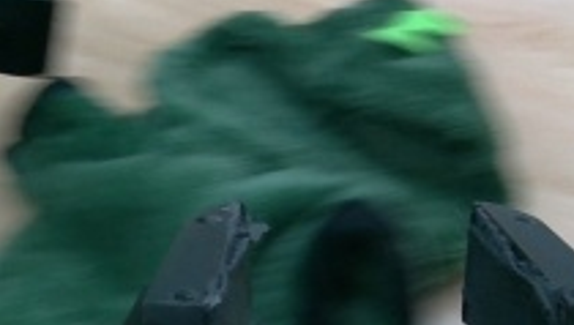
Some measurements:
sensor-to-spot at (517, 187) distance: 19 cm
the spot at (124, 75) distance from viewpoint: 27 cm
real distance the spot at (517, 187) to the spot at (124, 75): 17 cm
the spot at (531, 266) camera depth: 8 cm
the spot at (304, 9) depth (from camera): 27 cm
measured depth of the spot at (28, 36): 17 cm
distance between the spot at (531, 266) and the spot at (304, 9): 22 cm
